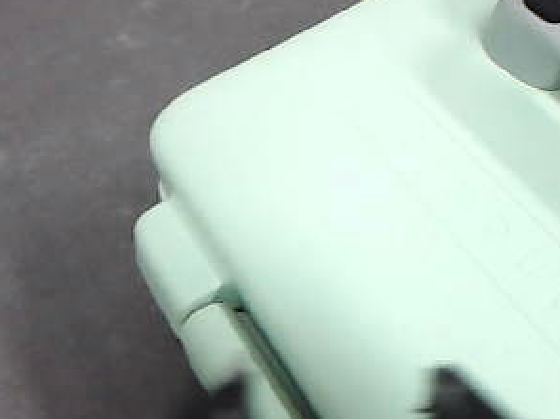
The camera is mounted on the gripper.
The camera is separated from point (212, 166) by 33 centimeters.
